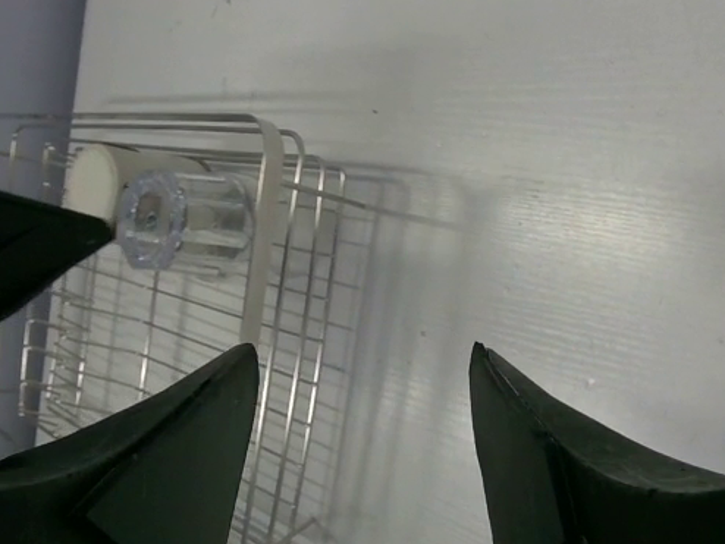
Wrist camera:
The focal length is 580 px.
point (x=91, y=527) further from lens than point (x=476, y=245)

No

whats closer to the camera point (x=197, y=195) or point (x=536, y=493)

Point (x=536, y=493)

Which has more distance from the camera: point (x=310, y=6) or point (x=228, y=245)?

Point (x=310, y=6)

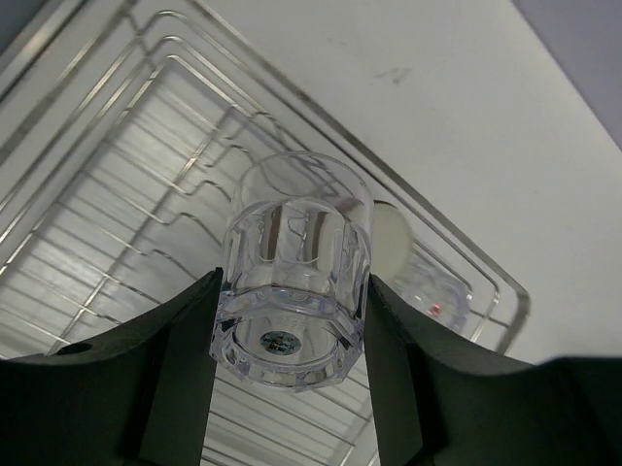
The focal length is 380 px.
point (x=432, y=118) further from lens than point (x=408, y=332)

Yes

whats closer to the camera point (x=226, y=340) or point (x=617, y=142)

Point (x=226, y=340)

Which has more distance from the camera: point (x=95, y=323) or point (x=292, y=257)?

Point (x=95, y=323)

